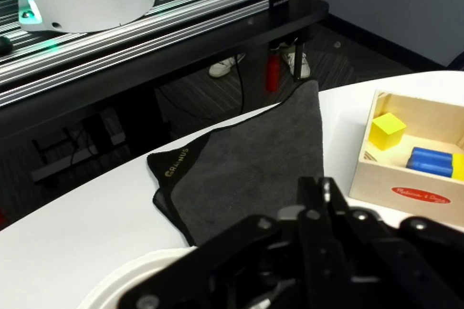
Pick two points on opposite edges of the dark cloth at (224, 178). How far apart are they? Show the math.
True size ~ 21.7 cm
Edge pixels: (159, 209), (322, 134)
Apparent size = sqrt((322 - 159)**2 + (209 - 134)**2) = 179 px
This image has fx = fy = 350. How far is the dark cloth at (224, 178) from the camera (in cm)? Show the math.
Distance from the camera = focal length * true size / apparent size = 350 * 21.7 / 179 = 42.4 cm
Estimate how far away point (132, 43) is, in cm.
43.0
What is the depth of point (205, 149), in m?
0.45
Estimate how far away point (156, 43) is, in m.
0.44
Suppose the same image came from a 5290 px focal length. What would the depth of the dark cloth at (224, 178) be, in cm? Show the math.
Distance from the camera = focal length * true size / apparent size = 5290 * 21.7 / 179 = 641.3 cm
